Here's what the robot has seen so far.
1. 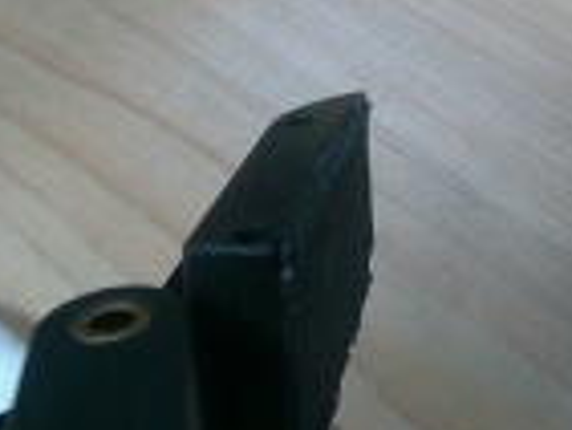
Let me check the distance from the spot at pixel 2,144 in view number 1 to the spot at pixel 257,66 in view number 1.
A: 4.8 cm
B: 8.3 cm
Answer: A
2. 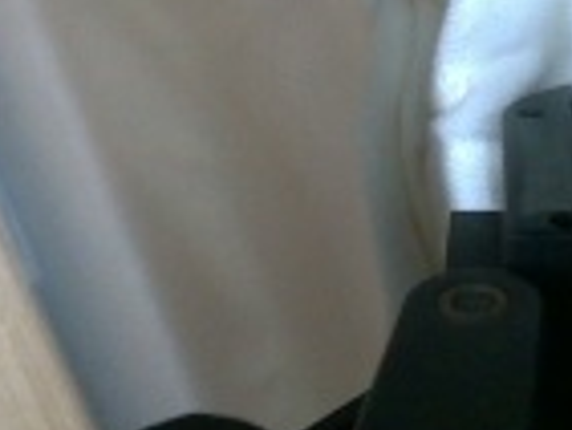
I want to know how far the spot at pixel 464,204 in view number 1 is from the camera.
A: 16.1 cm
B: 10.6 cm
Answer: A
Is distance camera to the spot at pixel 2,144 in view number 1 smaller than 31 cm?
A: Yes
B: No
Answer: A
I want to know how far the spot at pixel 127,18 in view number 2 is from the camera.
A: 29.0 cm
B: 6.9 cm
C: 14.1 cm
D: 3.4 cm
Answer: C
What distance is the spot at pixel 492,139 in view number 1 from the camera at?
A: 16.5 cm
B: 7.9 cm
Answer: A
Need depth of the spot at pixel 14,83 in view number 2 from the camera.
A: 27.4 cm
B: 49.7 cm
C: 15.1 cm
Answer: C
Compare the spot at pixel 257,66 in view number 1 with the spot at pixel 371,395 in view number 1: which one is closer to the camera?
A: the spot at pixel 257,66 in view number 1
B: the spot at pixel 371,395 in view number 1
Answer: B
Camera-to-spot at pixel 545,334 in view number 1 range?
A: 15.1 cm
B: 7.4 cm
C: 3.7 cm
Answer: A
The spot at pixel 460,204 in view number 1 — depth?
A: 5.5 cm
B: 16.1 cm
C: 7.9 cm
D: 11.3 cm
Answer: B
